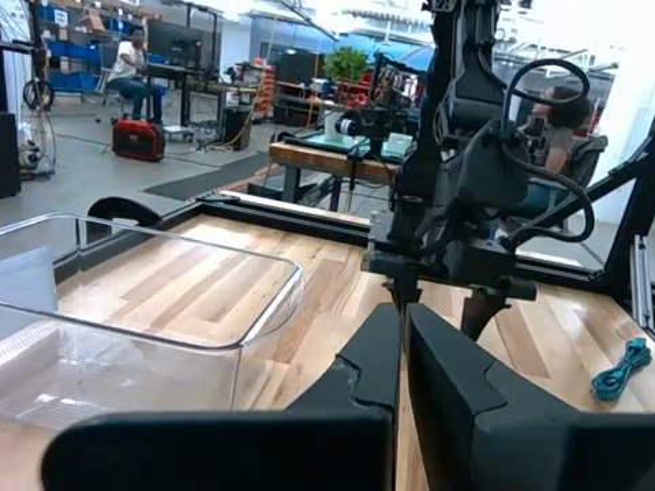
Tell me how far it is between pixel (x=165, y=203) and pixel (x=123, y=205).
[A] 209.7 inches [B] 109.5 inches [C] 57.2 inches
B
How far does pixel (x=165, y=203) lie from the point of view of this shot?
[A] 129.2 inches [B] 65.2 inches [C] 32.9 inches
A
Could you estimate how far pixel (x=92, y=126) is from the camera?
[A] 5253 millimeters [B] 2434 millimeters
A
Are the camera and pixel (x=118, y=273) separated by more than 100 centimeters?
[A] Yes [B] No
B
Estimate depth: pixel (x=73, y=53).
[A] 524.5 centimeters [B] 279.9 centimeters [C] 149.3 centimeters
A
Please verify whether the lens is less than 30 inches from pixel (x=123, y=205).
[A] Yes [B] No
A
